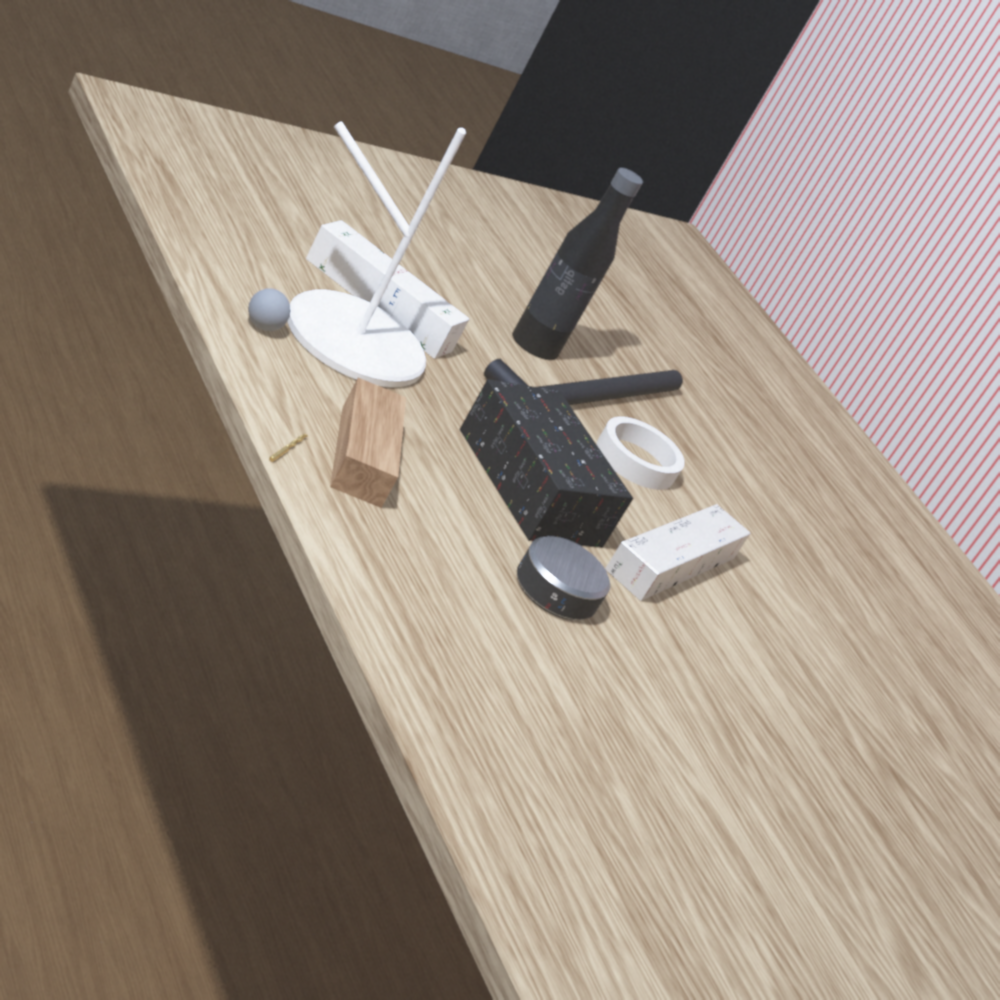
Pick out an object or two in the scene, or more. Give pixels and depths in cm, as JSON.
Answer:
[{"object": "box", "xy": [545, 464], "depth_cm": 181.8}, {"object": "can", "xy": [563, 578], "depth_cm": 173.1}]

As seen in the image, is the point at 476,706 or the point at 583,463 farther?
the point at 583,463

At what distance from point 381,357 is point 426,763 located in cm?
58.6

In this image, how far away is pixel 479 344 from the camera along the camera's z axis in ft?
6.926

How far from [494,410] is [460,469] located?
6.9 cm

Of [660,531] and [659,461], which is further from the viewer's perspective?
[659,461]

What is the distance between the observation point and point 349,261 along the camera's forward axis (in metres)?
2.053

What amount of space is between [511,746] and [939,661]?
0.653 meters

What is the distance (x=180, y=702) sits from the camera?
283.5 cm

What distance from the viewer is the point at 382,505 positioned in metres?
1.749

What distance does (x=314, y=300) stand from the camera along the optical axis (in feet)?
6.503

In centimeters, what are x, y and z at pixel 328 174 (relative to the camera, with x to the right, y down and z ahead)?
(-20.7, -39.3, 228.5)

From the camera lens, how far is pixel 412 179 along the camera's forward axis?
7.845 ft

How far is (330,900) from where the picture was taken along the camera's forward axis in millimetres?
2652

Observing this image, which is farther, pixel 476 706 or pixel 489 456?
pixel 489 456

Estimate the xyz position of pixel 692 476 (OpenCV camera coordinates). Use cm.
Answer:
(21.3, -2.6, 209.6)

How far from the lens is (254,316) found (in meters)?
1.890

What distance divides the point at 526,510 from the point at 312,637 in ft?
4.391
